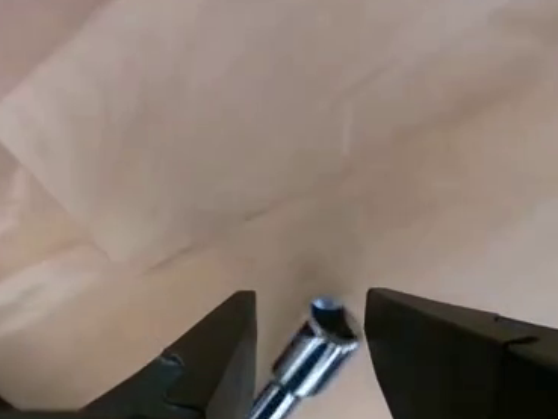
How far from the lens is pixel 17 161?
100 millimetres

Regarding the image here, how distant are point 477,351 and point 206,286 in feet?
0.21

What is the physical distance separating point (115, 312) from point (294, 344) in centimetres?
4.4

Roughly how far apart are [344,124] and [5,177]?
2.79 inches

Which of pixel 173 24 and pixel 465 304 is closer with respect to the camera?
pixel 173 24

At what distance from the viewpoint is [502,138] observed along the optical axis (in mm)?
99

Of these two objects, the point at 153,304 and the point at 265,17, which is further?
the point at 153,304

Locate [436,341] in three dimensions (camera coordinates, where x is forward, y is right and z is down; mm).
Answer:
(77, 25, 21)

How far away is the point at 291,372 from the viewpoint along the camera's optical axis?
0.389 ft

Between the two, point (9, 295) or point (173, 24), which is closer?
point (173, 24)

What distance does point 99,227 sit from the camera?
10.6 cm

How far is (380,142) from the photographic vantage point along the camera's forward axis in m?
0.10

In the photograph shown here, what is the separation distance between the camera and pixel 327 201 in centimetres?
10.5

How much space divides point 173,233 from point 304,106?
0.04 meters

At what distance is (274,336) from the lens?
119mm

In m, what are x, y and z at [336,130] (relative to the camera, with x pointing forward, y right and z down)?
(0.098, 0.011, -0.016)

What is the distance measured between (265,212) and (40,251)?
0.170 feet

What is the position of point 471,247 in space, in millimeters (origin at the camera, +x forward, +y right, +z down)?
(109, 43, 8)

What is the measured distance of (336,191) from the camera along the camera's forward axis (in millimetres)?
104

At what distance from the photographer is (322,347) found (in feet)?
0.37

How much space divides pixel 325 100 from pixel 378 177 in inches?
0.78
